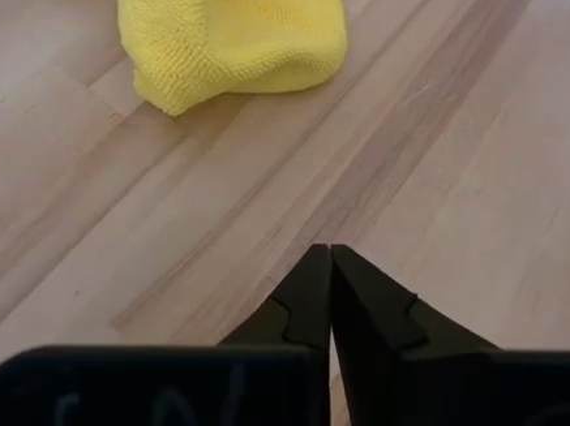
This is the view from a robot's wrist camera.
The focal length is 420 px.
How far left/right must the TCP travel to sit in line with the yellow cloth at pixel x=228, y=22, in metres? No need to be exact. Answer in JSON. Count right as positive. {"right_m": -0.04}
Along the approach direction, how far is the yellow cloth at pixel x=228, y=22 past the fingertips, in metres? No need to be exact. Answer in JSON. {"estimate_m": 0.10}
